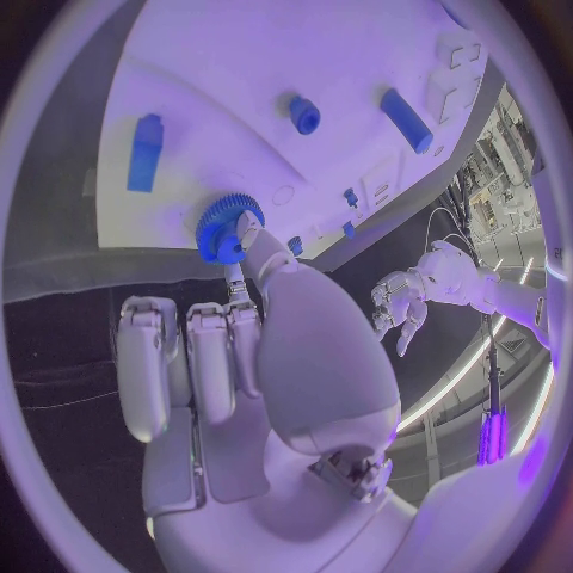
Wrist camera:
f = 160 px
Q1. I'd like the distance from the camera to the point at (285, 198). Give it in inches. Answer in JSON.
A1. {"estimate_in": 6.0}

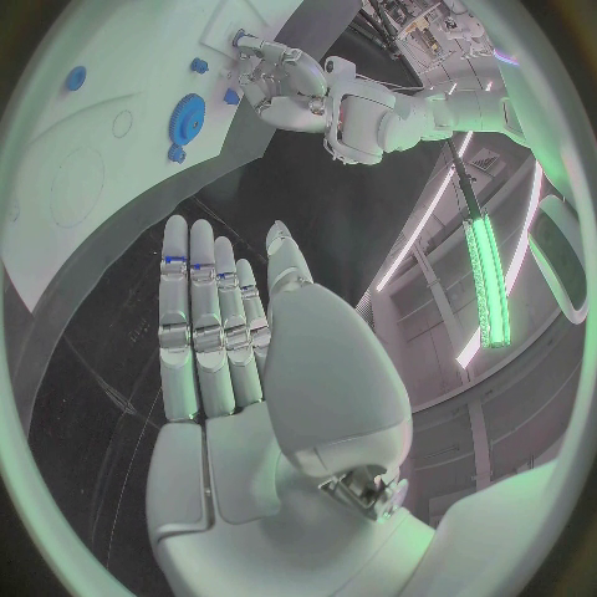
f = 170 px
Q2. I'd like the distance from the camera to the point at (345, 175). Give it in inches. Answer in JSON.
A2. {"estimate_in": 38.6}

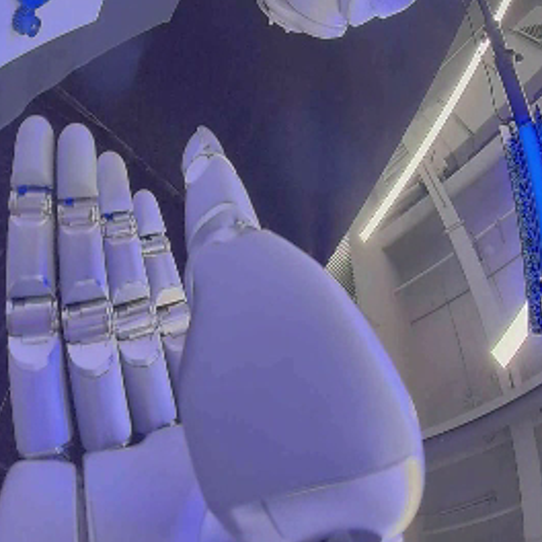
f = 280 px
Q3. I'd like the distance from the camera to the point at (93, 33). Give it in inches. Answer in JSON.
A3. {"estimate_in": 11.6}

